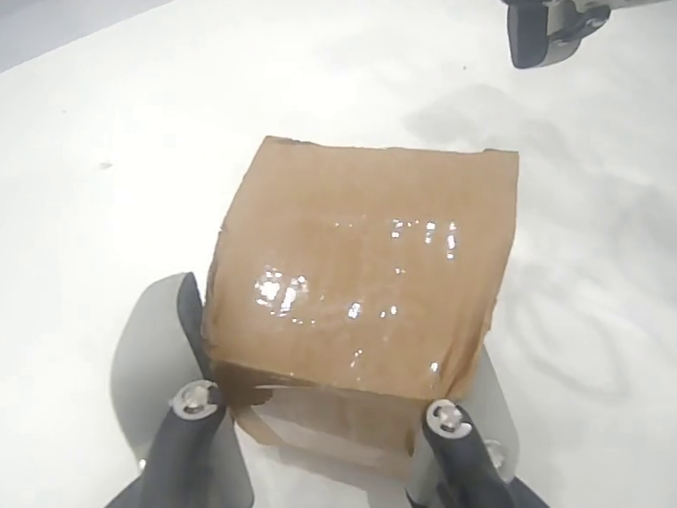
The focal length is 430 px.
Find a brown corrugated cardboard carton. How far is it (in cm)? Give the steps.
Position in the image: (337, 359)
Edge pixels: (215, 255), (489, 322)
Size in the image = sqrt((489 - 215)**2 + (322 - 255)**2) = 282 px
Actual size ~ 7.6 cm
Distance = focal length * actual size / size in the image = 430 * 7.6 / 282 = 11.6 cm
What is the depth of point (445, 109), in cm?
28.0
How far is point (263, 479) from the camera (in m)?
0.17
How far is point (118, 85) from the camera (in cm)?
31.8
